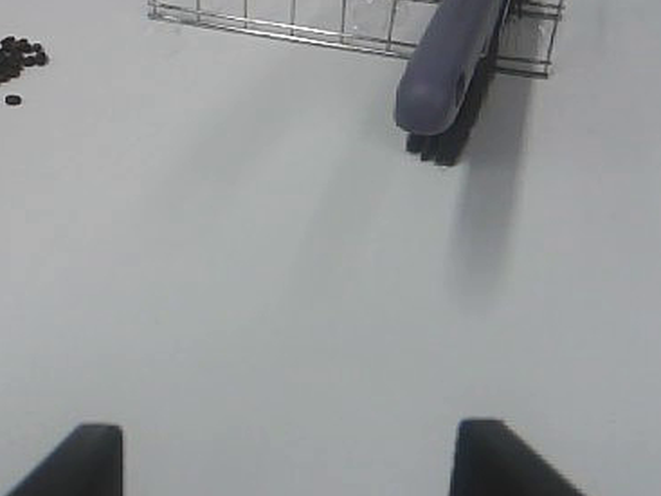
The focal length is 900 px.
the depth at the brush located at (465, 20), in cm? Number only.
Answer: 46.0
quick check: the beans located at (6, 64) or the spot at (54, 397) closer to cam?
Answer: spot at (54, 397)
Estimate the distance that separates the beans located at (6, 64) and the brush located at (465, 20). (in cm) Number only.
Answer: 33.2
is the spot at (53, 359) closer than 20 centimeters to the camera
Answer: No
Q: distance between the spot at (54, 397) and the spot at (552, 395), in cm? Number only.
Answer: 24.0
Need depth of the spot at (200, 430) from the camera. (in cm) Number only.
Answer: 41.9
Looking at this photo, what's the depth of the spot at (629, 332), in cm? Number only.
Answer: 47.5
